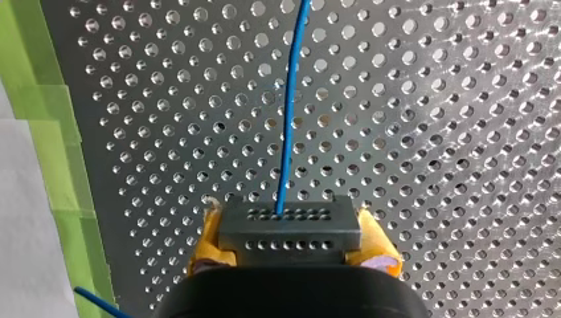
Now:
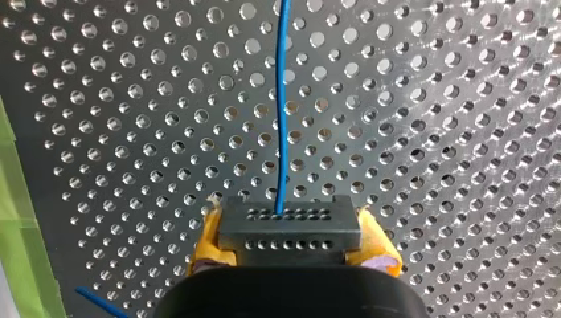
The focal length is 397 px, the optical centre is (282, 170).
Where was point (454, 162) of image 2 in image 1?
[467, 172]
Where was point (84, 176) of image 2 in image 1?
[139, 175]
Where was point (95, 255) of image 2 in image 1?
[144, 243]
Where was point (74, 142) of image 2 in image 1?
[133, 145]
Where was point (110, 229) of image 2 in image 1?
[159, 221]
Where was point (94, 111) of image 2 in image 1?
[152, 119]
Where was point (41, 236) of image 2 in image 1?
[98, 225]
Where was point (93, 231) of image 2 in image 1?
[143, 222]
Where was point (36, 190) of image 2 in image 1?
[97, 185]
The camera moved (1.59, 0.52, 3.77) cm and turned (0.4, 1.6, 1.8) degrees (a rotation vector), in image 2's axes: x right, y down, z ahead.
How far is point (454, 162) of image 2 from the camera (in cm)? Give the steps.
Same point in image 1: (467, 172)
Lens distortion: small
Corrected for the turn = (467, 172) rotated by (-0.4, -1.6, -1.8) degrees = (454, 169)
Disparity in y = 169 - 162 = 7 px, too small to triangulate
Estimated depth ≈ 26.7 cm
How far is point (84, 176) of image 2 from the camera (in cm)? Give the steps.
Same point in image 1: (139, 175)
Lens distortion: small
Corrected for the turn = (139, 175) rotated by (-0.4, -1.6, -1.8) degrees = (127, 183)
Disparity in x = 127 - 84 = 43 px
Pixels from centre = 127 - 282 = -155 px
Depth = (focal length × move right - pixels from centre × move ahead) / disparity = (397 × 1.59 - (-155) × 3.77) / 43 = (631.23 - (-584.35)) / 43 = 1215.58 / 43 = 28.3 cm
